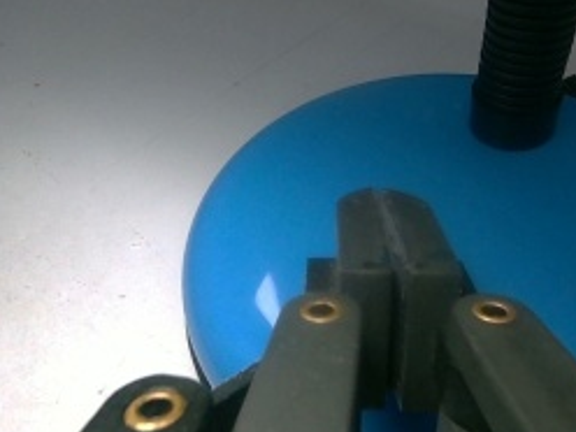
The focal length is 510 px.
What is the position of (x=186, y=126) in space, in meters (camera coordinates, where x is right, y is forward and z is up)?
(-0.041, 0.211, 0.036)

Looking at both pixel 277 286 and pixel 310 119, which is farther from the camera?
pixel 310 119

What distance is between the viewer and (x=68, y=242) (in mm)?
176

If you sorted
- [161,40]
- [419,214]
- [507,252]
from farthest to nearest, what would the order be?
[161,40] → [507,252] → [419,214]

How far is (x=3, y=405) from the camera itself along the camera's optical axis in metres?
0.138

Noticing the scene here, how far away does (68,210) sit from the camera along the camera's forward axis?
18.7 centimetres

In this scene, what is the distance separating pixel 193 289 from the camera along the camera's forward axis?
128 millimetres

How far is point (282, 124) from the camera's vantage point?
16.1cm

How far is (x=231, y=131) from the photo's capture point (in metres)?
0.205

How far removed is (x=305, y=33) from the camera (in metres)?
0.251

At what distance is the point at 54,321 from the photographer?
0.154 m

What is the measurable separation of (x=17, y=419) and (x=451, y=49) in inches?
8.31

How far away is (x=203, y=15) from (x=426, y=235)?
0.237m

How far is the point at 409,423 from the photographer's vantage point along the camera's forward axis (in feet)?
0.267

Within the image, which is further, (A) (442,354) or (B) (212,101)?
(B) (212,101)

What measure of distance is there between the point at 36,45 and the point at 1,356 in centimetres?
19.1

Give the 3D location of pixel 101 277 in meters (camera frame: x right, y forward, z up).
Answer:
(-0.058, 0.163, -0.019)

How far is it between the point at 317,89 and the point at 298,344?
168 mm

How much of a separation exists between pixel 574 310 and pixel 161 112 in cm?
17.7

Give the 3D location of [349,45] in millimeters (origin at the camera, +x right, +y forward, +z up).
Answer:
(30, 237, 81)

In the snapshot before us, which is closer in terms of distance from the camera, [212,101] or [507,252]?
[507,252]

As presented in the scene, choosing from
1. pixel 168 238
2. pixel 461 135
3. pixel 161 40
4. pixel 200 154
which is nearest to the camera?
pixel 461 135

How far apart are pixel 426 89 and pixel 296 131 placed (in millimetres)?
45
